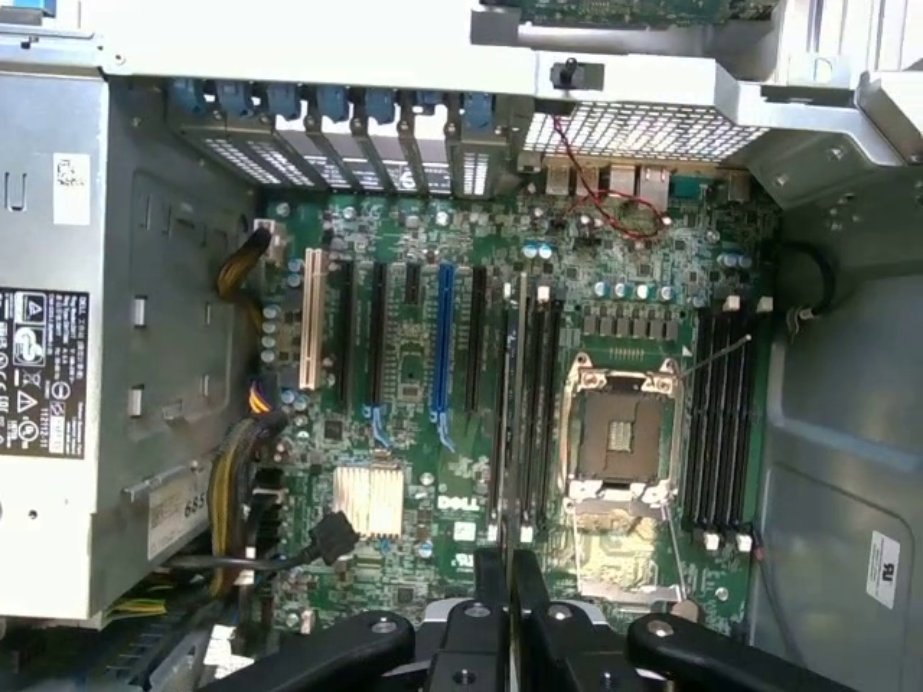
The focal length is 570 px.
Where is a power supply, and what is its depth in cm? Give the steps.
Position in the image: (58, 362)
Edge pixels: (118, 594), (128, 89)
Size in the image = sqrt((128 - 118)**2 + (594 - 89)**2) = 505 px
Actual size ~ 20.8 cm
Depth = focal length * actual size / size in the image = 570 * 20.8 / 505 = 23.5 cm
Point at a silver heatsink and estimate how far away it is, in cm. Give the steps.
Position in the image: (371, 500)
Edge pixels: (333, 499), (403, 499)
Size in the image = 403 - 333 = 70 px
Actual size ~ 4.3 cm
Depth = focal length * actual size / size in the image = 570 * 4.3 / 70 = 35.0 cm
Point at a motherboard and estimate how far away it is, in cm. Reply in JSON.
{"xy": [434, 519], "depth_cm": 36.8}
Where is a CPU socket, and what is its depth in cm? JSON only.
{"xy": [620, 431], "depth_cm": 36.3}
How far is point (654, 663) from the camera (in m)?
0.087
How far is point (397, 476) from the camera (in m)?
0.359
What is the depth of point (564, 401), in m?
0.362
